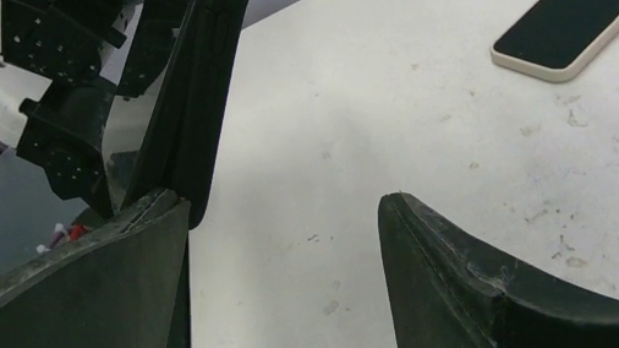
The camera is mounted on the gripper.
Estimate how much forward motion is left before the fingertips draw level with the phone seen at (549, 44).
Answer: Around 24.4 centimetres forward.
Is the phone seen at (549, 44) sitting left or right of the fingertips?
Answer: Right for the phone seen at (549, 44).
